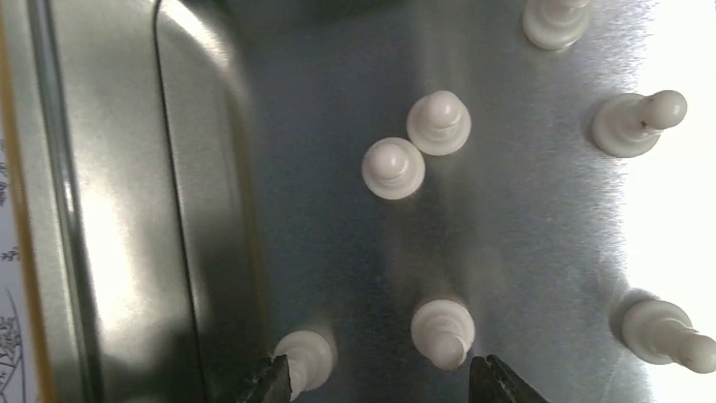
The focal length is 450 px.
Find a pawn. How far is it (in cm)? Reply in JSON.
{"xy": [661, 338], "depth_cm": 10.2}
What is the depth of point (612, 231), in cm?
11.3
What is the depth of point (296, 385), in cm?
11.7
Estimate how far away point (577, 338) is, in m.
0.115
